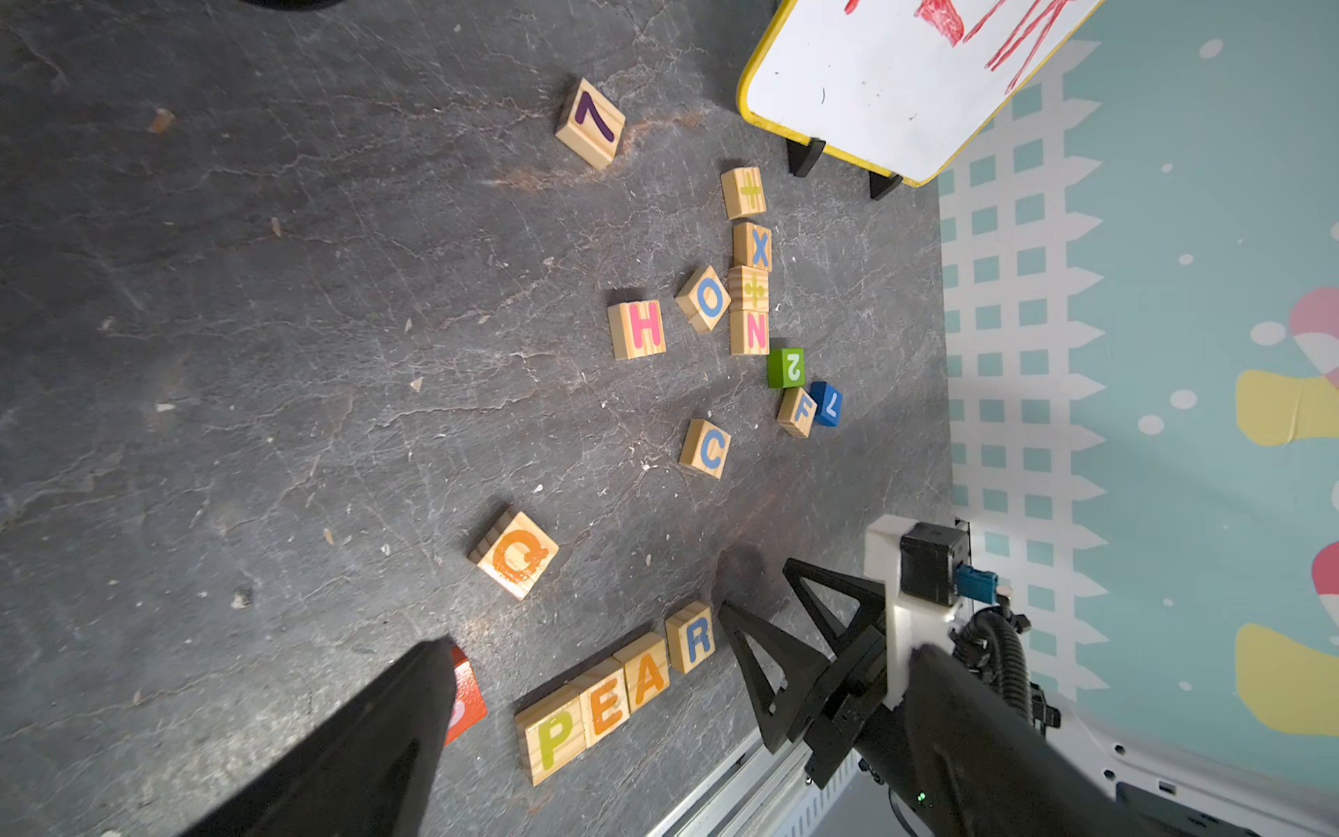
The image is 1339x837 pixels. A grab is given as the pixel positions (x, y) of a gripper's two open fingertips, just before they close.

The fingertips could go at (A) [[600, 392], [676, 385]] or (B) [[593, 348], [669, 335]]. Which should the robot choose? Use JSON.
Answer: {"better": "B", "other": "misses"}

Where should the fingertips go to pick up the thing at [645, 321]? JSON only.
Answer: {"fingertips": [[590, 279], [667, 378]]}

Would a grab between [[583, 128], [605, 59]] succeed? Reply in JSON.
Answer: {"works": false, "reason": "finger_hits_object"}

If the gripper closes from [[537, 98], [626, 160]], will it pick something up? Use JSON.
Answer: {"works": true}

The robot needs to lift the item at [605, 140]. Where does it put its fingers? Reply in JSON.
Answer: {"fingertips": [[545, 93], [622, 162]]}

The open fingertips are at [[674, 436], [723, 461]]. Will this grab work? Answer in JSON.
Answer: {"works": true}

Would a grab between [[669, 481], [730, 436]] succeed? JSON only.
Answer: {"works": true}

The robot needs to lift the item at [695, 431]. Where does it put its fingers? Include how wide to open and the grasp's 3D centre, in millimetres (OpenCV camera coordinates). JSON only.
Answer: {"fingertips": [[668, 428], [728, 467]], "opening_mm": 64, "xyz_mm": [18, 27, 321]}

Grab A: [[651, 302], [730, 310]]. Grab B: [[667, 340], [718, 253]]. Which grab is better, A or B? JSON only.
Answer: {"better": "B", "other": "blocked"}

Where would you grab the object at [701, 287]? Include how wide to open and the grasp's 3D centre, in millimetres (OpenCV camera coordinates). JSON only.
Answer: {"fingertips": [[677, 267], [718, 331]], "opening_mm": 52, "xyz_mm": [16, -68, 320]}

